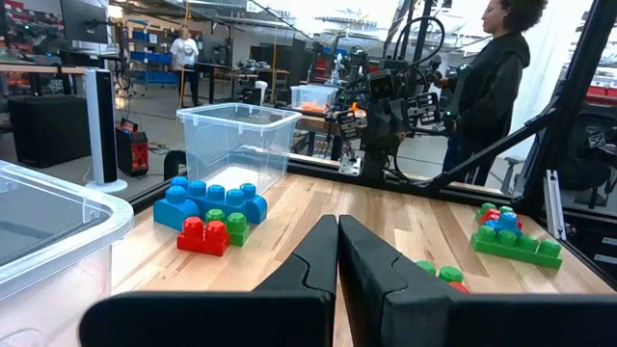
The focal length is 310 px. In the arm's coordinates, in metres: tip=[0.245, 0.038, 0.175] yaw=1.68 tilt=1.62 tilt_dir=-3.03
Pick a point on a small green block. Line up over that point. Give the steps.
Small green block: at (450, 274)
Where the gripper would land: below the image
Gap right in the image ≈ 0.176 m
Gap up in the image ≈ 0.225 m
Image right, in the arm's axes = (cos(yaw), sin(yaw)) = (cos(1.68), sin(1.68)) = (-0.109, 0.994)
Image up, in the arm's axes = (-sin(yaw), cos(yaw)) = (-0.994, -0.109)
Move = gap right * image right + gap up * image up = 0.176 * (-0.109, 0.994) + 0.225 * (-0.994, -0.109) = (-0.243, 0.150) m
Target = tip + move = (0.245, 0.038) + (-0.243, 0.150) = (0.002, 0.188) m
Distance to move = sqrt((-0.243)^2 + 0.150^2) = 0.286 m
Lined up before the move (within 0.02 m)? 0.286 >= 0.02, so no
